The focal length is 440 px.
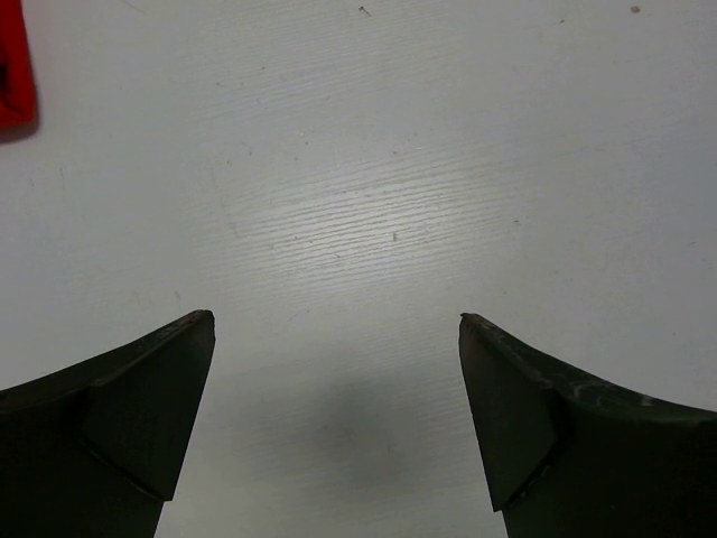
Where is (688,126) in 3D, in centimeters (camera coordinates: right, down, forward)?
(25.1, -10.9, 32.3)

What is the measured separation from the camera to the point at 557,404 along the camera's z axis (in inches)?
3.07

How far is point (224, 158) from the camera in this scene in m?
0.33

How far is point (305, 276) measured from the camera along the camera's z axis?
325mm

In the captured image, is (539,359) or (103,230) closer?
(539,359)

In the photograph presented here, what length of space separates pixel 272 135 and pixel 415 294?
0.525 feet

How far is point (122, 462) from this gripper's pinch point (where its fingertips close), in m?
0.07

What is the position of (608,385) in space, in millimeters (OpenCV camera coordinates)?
(50, 21, 84)

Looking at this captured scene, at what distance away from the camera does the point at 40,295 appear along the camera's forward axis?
329mm

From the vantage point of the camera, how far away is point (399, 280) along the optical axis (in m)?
0.32

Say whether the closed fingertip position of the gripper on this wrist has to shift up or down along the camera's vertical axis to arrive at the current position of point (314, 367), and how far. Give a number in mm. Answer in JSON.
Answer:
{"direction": "down", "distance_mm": 52}

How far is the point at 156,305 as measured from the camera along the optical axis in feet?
1.07

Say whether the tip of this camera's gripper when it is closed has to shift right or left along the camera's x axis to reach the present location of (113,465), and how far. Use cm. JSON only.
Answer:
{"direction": "left", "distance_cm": 4.3}

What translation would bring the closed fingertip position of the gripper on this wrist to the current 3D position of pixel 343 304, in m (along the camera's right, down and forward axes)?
(0.000, 0.006, 0.173)

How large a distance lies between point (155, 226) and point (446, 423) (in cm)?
25.9

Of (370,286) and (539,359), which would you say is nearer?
(539,359)

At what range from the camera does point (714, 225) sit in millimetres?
318

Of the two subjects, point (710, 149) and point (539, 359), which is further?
point (710, 149)

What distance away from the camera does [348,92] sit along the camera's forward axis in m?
0.33

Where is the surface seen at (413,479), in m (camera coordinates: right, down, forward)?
(0.046, 0.148, 0.314)

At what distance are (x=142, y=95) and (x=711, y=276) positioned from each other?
1.462ft

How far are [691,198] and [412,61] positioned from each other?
0.23 metres

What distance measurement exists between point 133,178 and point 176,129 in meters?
0.05

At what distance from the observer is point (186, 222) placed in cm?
33.0

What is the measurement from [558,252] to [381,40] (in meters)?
0.21
